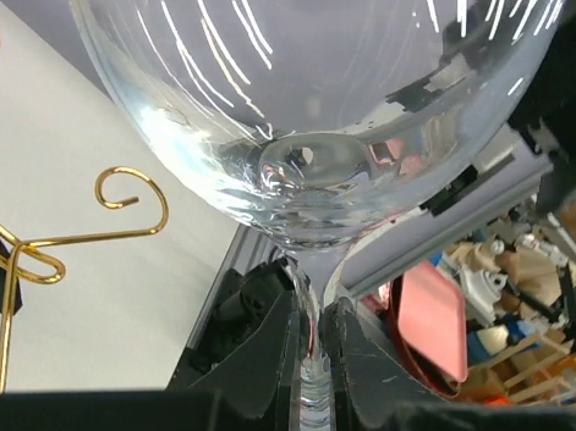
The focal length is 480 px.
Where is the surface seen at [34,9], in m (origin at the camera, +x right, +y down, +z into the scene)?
(-0.414, -0.337, 0.819)

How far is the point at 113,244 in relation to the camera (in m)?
0.640

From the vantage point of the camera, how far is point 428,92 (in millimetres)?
98

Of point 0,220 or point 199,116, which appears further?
point 0,220

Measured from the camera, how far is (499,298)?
146.2 centimetres

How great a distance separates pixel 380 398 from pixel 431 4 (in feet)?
0.237

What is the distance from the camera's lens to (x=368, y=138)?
10.2 centimetres

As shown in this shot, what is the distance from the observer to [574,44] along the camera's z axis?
0.251 m

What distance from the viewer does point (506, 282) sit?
1458 mm

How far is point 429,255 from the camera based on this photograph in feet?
2.875

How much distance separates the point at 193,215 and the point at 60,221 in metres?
0.231

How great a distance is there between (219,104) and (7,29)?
2.579 ft

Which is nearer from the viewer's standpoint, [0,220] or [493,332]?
[0,220]

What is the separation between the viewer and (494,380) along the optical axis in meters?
2.876

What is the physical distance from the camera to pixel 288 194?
0.106 meters

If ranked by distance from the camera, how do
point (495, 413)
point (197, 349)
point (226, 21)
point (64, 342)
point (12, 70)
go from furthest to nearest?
point (12, 70) > point (197, 349) > point (64, 342) > point (226, 21) > point (495, 413)

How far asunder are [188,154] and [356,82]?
38mm

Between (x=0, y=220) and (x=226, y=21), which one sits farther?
(x=0, y=220)

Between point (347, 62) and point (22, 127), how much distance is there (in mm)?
663

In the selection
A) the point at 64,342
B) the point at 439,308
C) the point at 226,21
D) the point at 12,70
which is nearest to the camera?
the point at 226,21

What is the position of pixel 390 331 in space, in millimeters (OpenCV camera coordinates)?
(220, 248, 999)

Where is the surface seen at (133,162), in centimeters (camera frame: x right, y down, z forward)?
(-24.0, -8.1, 76.5)

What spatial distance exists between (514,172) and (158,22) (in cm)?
80.7
